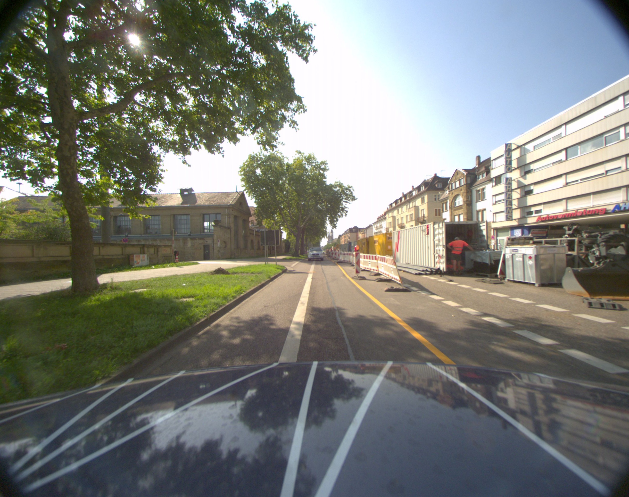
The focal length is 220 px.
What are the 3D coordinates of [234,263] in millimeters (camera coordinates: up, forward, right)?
(-1211, 21595, -7986)

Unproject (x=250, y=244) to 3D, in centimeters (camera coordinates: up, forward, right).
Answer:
(137, 4278, -1259)

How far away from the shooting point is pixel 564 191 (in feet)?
80.6

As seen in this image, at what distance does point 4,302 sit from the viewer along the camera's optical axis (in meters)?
6.27

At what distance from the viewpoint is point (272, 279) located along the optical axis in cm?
1162

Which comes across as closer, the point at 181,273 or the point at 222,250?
the point at 181,273

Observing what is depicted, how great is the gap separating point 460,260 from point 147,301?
469 inches

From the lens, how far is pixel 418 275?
10974 mm

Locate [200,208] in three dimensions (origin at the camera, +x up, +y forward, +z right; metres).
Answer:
(6.25, 32.73, -17.14)

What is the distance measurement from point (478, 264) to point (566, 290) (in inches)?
136

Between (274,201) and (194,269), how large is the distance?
74.9ft

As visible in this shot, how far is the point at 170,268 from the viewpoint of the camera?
15.8m

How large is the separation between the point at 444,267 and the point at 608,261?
16.3ft

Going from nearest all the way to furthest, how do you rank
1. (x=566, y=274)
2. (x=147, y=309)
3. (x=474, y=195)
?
(x=147, y=309), (x=566, y=274), (x=474, y=195)

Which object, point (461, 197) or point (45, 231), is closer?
point (45, 231)

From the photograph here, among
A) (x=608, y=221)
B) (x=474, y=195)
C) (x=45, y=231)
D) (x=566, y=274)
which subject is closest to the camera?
(x=566, y=274)

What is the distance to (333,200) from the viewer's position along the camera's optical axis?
143ft

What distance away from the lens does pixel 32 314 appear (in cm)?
511

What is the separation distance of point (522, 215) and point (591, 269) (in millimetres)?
30492

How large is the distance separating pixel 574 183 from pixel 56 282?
42.9m

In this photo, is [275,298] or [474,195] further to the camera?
[474,195]

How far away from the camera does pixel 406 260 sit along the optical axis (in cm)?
1487

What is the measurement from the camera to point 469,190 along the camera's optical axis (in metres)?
39.1
